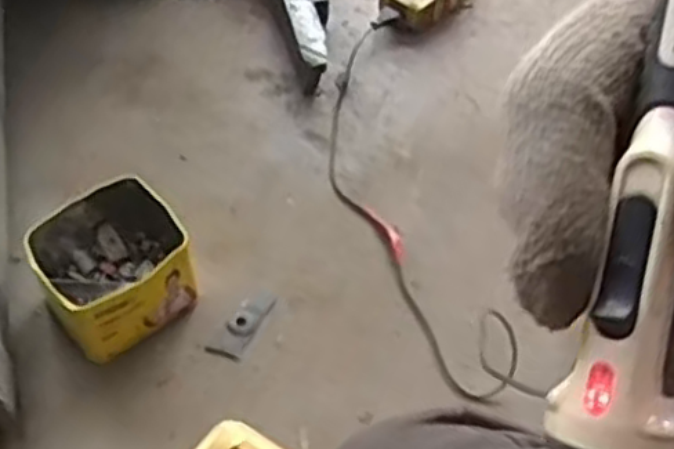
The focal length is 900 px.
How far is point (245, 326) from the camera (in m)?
0.867
